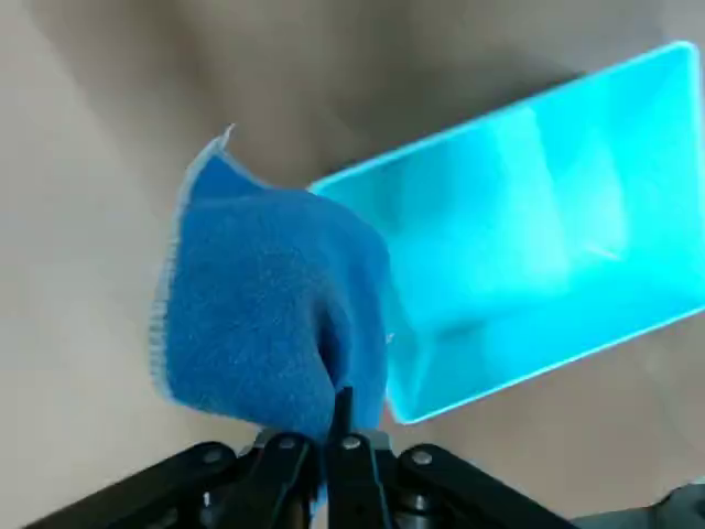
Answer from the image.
> I'd like the distance from the camera to the surface at (259, 61).
It's about 15.1 in away.
> I'd like the distance from the camera to the surface at (666, 272).
It's about 17.3 in away.
> I'd like the distance from the camera to the surface at (420, 257).
It's about 17.8 in away.
> I'd like the distance from the camera to the surface at (166, 110).
It's about 15.3 in away.
